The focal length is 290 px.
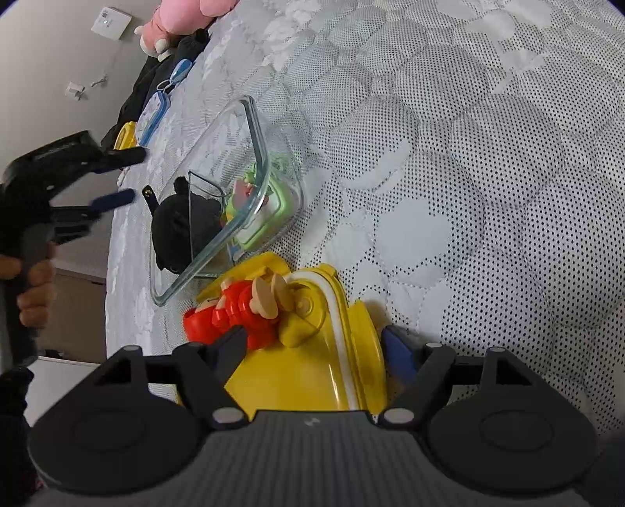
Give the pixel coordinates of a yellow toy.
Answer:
(312, 370)

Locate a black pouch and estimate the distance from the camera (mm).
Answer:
(183, 226), 245 mm

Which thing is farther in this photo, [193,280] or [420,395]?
[193,280]

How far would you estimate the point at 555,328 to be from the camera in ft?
0.319

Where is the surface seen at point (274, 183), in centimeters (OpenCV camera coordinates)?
(-2.7, -5.8, 20.6)

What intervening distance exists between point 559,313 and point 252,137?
21.0 cm

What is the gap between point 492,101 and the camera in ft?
0.436

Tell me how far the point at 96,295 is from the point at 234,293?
7.834 ft

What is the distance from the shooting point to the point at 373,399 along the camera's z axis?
0.141 metres

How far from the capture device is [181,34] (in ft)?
2.235

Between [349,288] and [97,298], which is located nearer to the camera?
[349,288]

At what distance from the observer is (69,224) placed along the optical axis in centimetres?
20.8

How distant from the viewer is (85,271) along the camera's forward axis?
185.0 centimetres

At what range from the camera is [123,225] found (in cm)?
61.8

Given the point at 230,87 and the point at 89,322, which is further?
the point at 89,322

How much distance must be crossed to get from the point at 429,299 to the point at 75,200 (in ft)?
6.452

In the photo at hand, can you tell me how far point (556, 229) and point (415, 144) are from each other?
101 mm

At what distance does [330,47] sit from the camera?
241 mm

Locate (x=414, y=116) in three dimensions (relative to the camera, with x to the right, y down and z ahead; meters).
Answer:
(0.069, -0.099, 0.170)
